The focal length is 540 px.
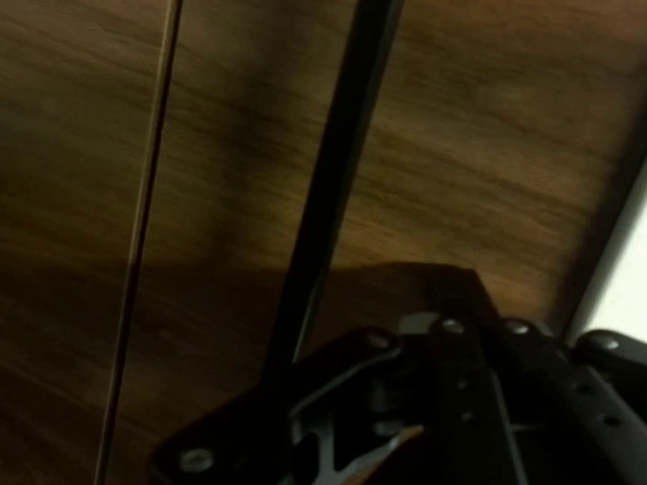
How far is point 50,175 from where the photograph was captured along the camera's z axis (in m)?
0.21

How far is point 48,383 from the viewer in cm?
23.8

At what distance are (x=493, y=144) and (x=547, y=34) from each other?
0.109 ft

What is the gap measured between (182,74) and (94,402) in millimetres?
141

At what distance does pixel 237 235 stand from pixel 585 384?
0.13 metres

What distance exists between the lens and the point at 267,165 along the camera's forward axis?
18.6 cm

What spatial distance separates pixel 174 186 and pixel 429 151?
93 millimetres

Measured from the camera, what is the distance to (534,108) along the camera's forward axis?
6.09 inches

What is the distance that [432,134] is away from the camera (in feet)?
0.54

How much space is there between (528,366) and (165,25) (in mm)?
159

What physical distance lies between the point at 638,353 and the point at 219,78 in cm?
14.8

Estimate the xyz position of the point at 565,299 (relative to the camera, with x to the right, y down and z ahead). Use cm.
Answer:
(7.5, 1.8, 16.3)

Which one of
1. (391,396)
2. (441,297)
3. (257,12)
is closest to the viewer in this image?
(391,396)

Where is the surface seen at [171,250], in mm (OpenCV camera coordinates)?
(-56, 3, 204)

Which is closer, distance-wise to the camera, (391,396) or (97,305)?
(391,396)

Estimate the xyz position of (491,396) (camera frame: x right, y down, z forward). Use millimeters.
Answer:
(29, 27, 93)

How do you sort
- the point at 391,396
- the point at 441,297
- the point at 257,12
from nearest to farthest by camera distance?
the point at 391,396, the point at 441,297, the point at 257,12

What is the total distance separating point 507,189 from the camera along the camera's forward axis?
0.16 m

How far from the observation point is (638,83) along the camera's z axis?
14.6 centimetres

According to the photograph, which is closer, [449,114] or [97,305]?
[449,114]

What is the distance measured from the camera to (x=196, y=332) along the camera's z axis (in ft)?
0.69

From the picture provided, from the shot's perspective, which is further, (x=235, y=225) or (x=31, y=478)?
(x=31, y=478)

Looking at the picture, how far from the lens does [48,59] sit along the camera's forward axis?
0.20 m
